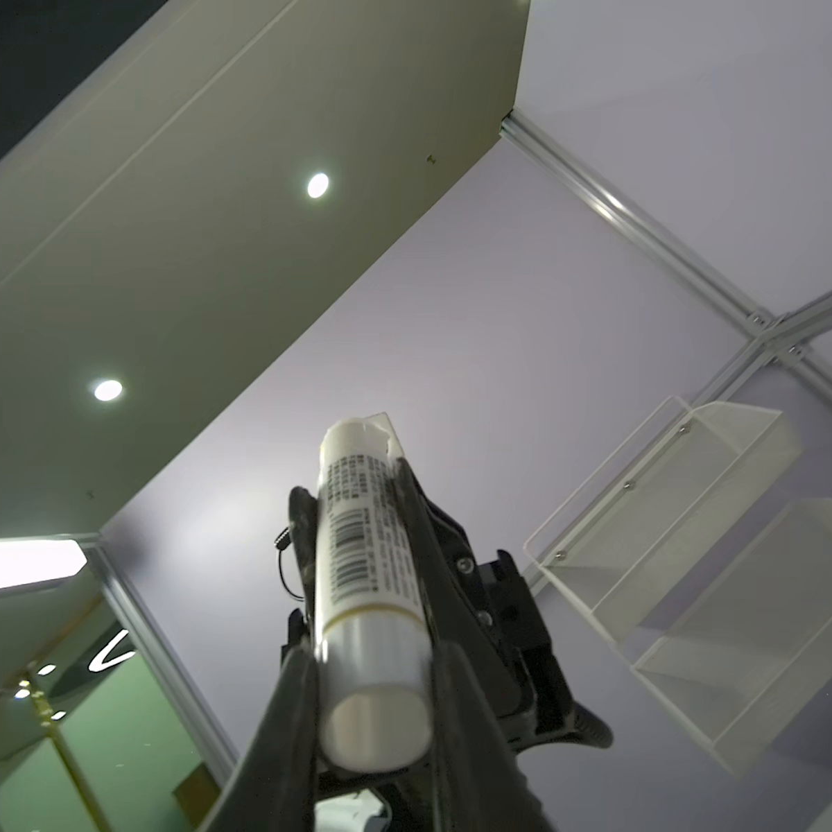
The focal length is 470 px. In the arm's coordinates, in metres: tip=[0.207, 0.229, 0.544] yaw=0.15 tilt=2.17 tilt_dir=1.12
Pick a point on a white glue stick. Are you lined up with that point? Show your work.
White glue stick: pixel (372, 636)
Going straight down, the gripper lands at: (373, 672)
Offset right in the image ≈ 0.005 m
Offset up in the image ≈ -0.013 m, ignoring height (the point only appears above the landing spot because of the viewpoint)
Image right, in the arm's axes = (cos(yaw), sin(yaw)) = (cos(0.15), sin(0.15)) = (0.989, 0.149)
Image up, in the arm's axes = (-sin(yaw), cos(yaw)) = (-0.149, 0.989)
Move = offset right × image right + offset up × image up = 0.005 × (0.989, 0.149) + (-0.013) × (-0.149, 0.989) = (0.007, -0.012) m
Goal = tip + move = (0.207, 0.229) + (0.007, -0.012) = (0.214, 0.217) m
Length of the move = √(0.007² + (-0.012)²) = 0.014 m
Lined up (within 0.02 m)? 0.014 < 0.02, so yes
